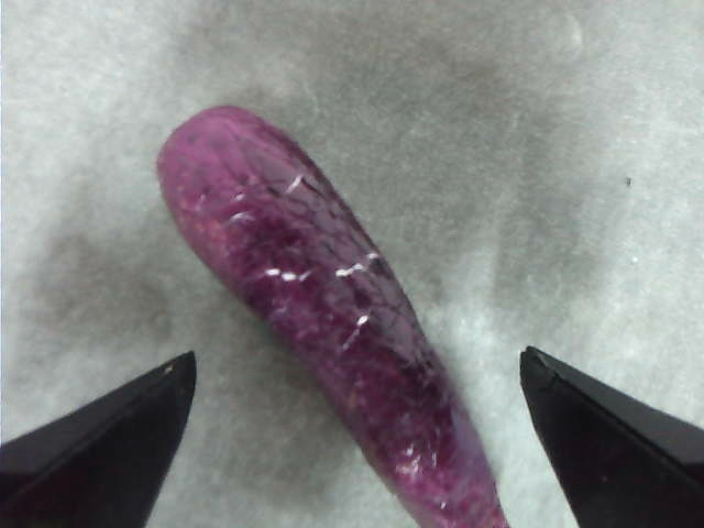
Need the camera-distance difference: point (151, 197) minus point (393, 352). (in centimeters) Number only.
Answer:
2.2
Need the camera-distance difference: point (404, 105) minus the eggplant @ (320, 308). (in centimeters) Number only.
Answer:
5.2
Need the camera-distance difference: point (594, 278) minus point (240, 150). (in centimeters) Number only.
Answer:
6.6
